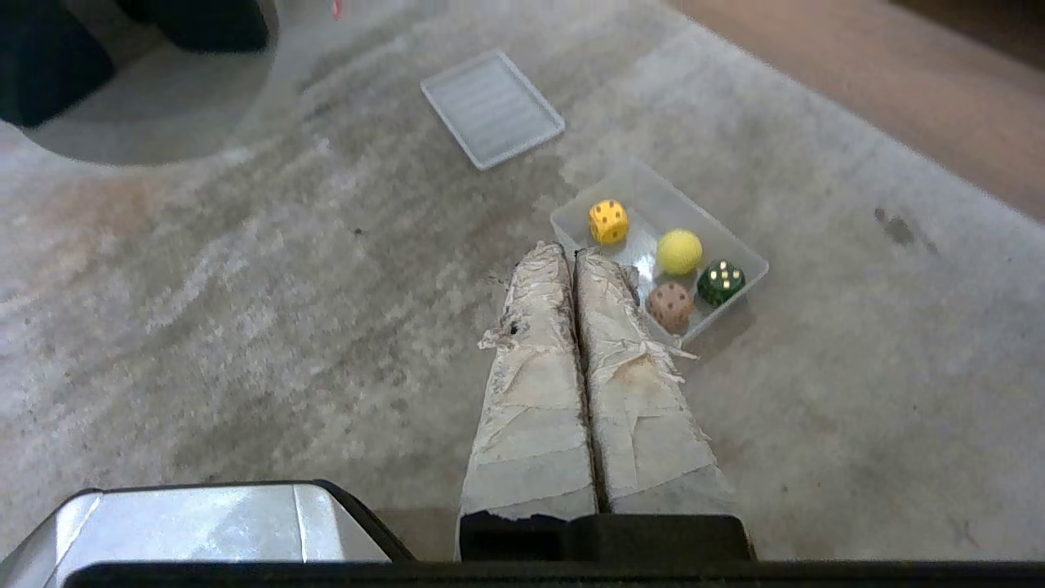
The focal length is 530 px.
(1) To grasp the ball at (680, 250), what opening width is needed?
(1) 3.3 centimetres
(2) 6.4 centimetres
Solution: 2
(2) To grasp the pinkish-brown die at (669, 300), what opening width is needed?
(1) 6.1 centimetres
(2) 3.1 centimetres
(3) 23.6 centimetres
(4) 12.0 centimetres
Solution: 1
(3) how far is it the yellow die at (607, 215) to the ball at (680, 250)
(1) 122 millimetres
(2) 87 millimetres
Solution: 1
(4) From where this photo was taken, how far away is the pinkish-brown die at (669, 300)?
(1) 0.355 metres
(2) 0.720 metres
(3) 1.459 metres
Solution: 2
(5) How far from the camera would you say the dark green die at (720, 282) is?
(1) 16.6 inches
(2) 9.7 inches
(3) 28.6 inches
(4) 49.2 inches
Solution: 3
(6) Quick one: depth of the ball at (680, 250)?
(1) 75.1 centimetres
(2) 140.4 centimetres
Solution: 1
